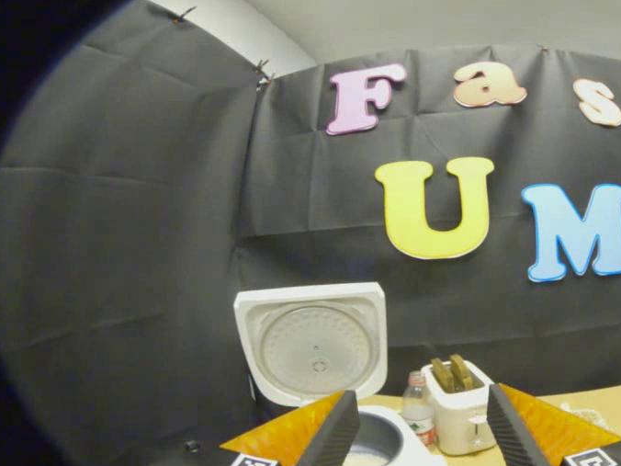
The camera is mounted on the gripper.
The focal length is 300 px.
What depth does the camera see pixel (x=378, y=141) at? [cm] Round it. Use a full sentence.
The distance from the camera to pixel (x=378, y=141) is 93 cm.
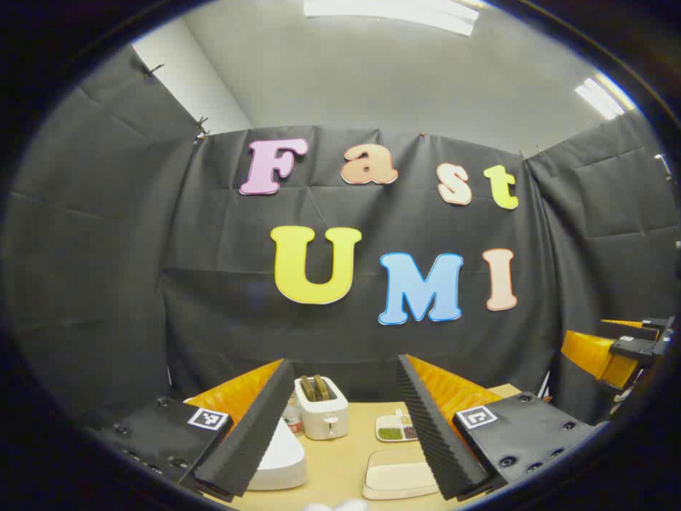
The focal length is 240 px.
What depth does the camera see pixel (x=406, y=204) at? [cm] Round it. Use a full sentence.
The distance from the camera to pixel (x=406, y=204) is 96 cm.
